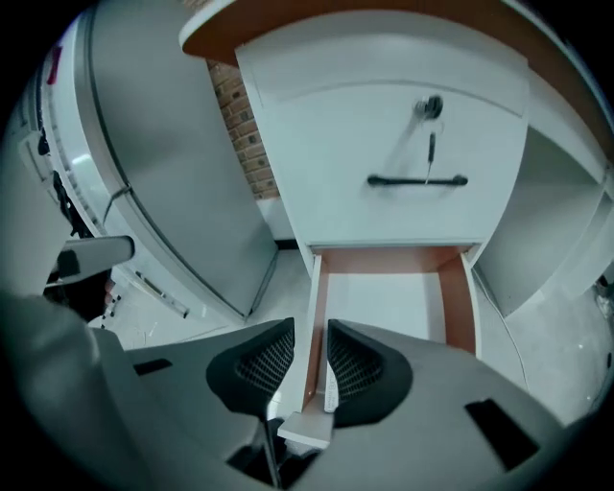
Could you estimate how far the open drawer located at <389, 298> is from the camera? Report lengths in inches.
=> about 12 inches
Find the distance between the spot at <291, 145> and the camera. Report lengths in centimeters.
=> about 15 centimeters
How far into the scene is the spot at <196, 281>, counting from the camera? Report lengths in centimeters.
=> about 40 centimeters
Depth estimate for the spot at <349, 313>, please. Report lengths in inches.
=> about 12 inches
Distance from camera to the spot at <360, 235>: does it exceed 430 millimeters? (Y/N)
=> N
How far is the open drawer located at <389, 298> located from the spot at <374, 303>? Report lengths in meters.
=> about 0.04 meters
